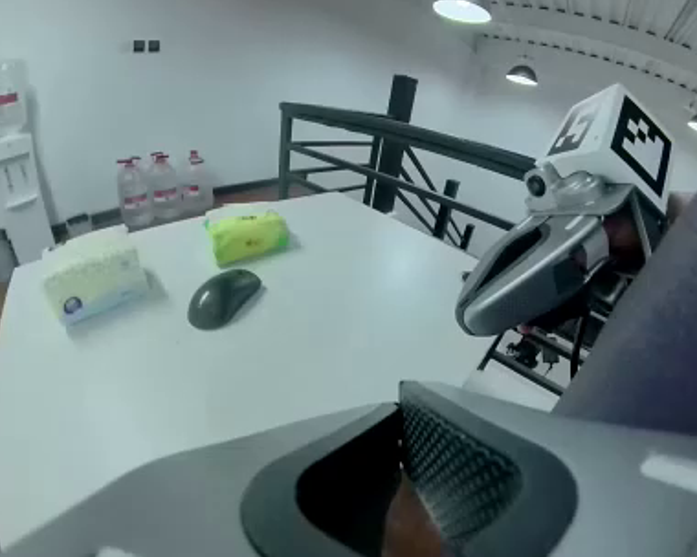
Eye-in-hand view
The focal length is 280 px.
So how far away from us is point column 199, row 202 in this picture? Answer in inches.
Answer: 86 inches
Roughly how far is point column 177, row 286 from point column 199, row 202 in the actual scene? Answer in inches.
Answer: 85 inches
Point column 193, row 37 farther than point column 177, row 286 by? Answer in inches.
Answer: 49 inches
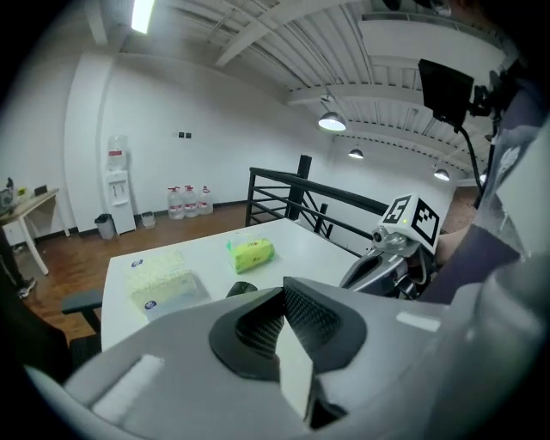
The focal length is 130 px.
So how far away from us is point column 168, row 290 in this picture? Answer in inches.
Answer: 8 inches
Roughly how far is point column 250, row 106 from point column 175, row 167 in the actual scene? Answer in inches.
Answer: 73 inches
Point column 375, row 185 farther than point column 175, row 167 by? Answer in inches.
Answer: 75 inches
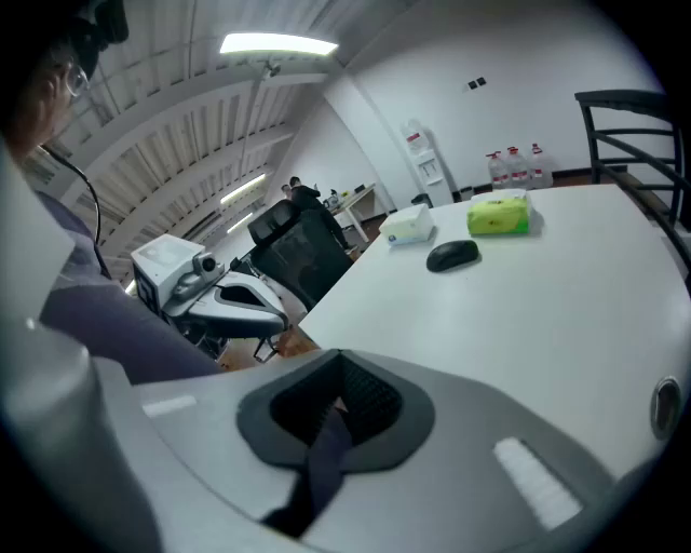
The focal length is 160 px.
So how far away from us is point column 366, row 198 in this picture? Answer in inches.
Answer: 119 inches
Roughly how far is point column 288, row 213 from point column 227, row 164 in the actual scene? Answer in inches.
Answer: 102 inches
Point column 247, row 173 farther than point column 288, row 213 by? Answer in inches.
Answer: 100 inches
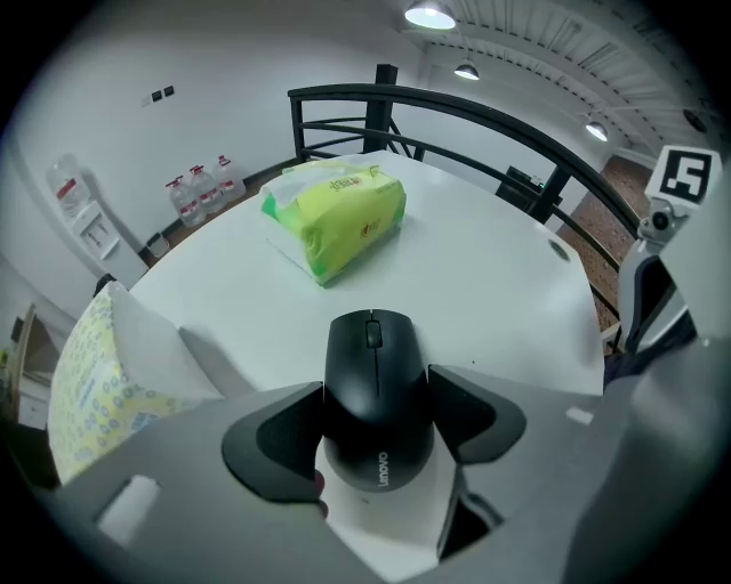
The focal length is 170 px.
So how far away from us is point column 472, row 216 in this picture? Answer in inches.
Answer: 10 inches
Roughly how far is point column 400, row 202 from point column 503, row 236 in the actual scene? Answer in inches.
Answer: 8 inches
